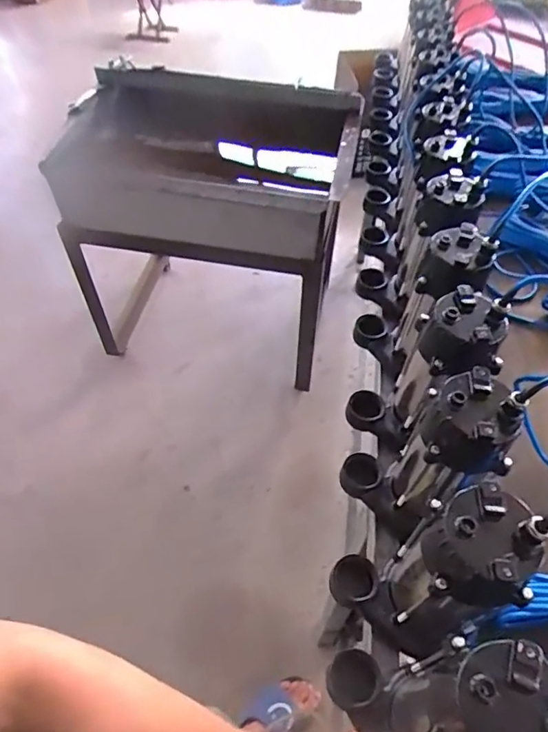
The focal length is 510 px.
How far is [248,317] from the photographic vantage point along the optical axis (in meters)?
1.754

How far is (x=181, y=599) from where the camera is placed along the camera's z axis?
150.9 cm

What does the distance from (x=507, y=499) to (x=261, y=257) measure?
97.0 centimetres

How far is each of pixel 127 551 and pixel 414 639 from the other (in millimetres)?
1213

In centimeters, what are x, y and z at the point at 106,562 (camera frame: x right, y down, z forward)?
(-51.8, 60.8, 156.7)

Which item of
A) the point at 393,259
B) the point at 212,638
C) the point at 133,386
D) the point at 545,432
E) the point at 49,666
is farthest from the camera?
the point at 133,386

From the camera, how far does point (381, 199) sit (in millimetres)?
1084

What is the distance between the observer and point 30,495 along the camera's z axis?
1666 millimetres

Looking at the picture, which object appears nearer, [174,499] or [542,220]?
[542,220]

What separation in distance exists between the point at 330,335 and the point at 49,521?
3.737 feet

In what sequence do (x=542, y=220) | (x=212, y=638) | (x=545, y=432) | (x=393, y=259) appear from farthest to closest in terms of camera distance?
(x=212, y=638)
(x=542, y=220)
(x=393, y=259)
(x=545, y=432)

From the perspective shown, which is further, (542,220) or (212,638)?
(212,638)

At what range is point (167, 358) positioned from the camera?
5.997 ft

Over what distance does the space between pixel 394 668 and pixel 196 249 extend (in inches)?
41.03

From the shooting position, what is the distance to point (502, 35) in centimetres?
144.2

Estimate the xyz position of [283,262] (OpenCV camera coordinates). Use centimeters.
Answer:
(2.4, -26.4, 129.9)

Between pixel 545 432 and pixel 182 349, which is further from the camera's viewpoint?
pixel 182 349

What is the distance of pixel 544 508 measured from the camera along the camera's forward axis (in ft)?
2.371

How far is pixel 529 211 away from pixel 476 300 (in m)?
0.642

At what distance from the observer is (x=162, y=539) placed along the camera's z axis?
5.080 feet

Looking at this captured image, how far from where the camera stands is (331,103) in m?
1.441

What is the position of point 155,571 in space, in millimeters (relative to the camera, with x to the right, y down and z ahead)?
(-361, 625, 1541)

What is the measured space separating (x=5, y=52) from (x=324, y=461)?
2.132 metres
